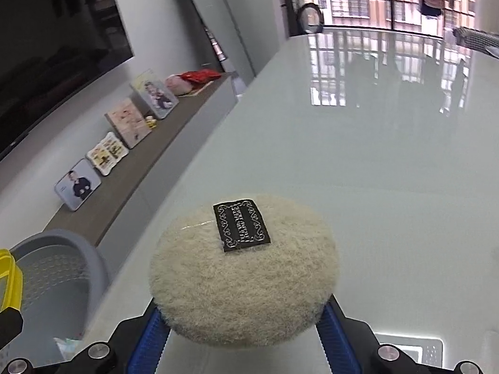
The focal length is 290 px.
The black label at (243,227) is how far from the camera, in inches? In camera coordinates, the black label at (243,227) has a depth of 4 inches.
